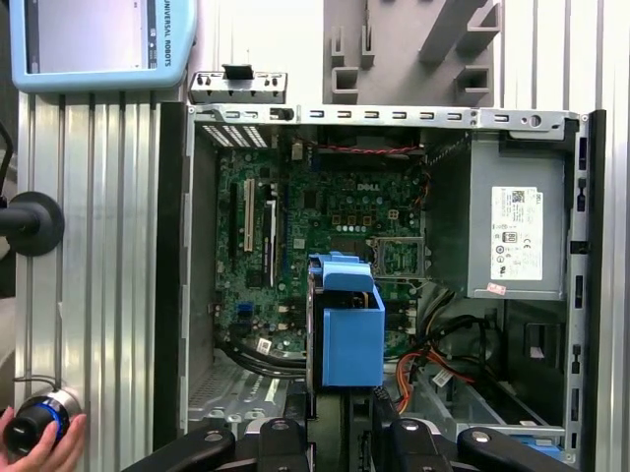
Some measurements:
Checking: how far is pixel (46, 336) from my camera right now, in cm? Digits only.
49.8
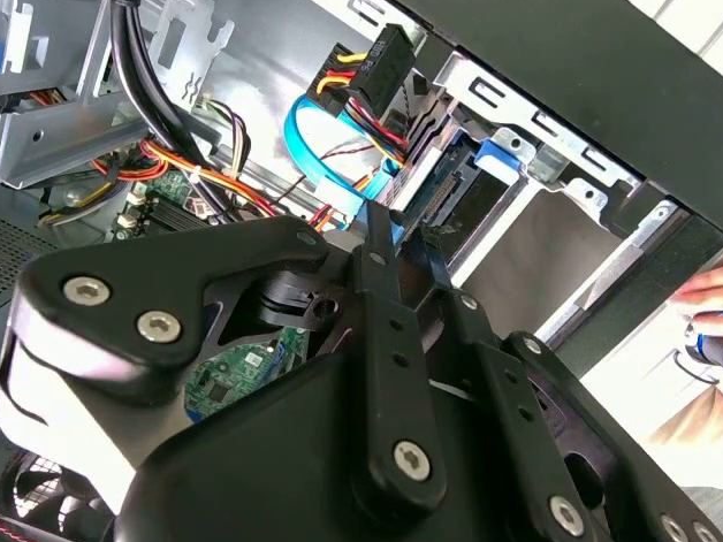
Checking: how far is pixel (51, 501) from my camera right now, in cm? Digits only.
32.1
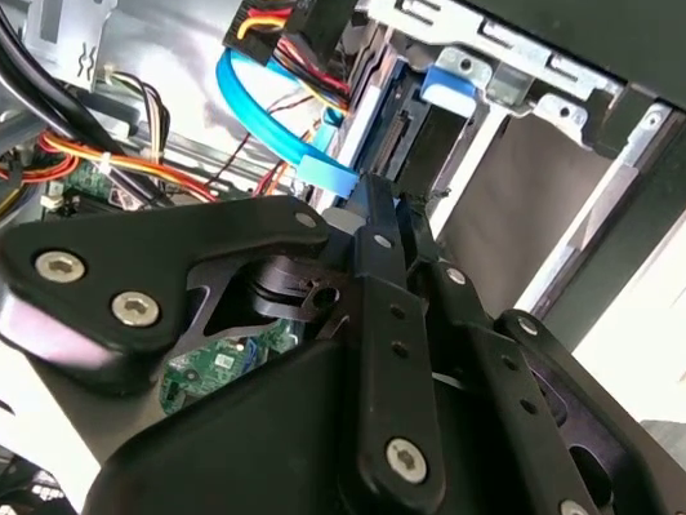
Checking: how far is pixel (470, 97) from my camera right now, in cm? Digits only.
15.2
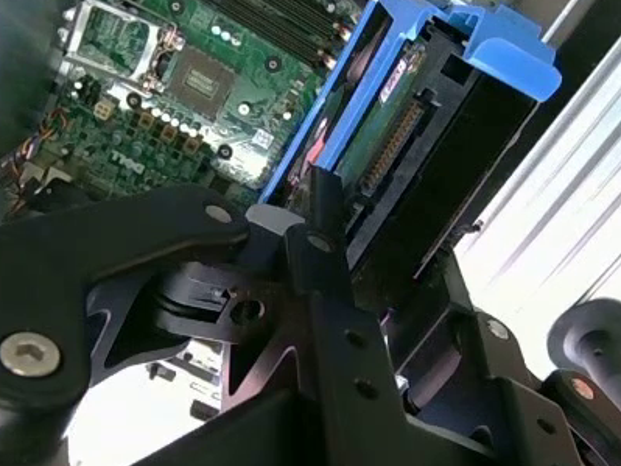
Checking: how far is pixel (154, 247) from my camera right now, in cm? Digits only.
9.5
